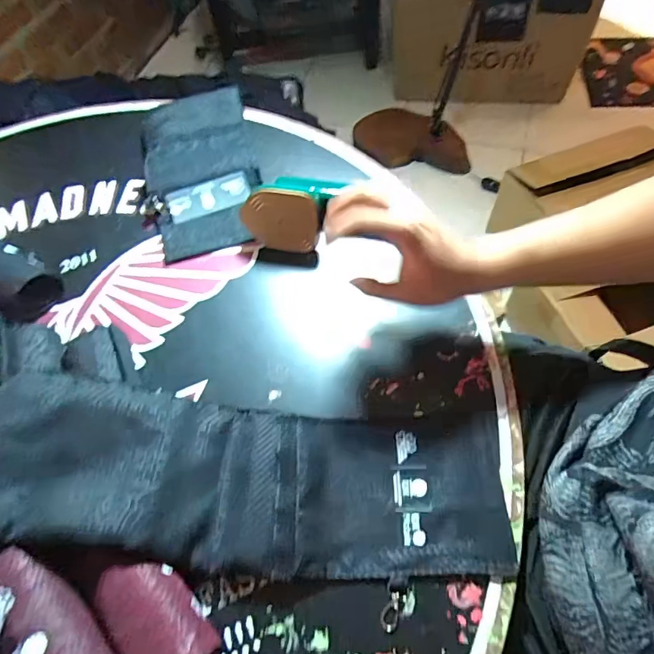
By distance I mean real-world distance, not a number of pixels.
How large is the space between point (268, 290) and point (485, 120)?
1.211 meters

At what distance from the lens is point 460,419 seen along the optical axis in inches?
17.34

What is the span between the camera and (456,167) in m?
1.393

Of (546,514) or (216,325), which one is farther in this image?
(216,325)

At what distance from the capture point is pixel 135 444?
38.7cm

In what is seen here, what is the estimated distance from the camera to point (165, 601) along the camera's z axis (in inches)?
13.35

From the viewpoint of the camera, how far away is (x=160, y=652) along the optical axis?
31.5 centimetres

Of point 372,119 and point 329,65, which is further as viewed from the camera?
point 329,65

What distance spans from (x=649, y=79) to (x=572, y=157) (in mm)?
774

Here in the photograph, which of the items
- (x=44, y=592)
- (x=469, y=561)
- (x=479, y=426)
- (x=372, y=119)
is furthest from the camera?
(x=372, y=119)

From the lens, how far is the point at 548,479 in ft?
1.198

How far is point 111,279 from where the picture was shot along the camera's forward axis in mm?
557

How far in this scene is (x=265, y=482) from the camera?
40.5 centimetres

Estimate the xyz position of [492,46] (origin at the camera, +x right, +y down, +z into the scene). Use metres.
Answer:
(0.477, -0.806, 1.296)

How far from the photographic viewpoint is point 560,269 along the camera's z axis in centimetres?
39.9

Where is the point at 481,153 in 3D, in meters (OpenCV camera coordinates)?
(0.479, -0.538, 1.399)

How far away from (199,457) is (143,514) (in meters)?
0.065

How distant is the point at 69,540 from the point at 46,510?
0.030 metres

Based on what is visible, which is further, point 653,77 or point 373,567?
point 653,77

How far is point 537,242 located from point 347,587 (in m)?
0.339

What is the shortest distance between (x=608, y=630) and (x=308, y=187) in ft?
1.641

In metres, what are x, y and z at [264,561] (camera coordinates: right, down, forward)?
(-0.052, 0.197, 0.378)

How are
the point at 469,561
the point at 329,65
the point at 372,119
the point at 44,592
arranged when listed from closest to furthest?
1. the point at 44,592
2. the point at 469,561
3. the point at 372,119
4. the point at 329,65
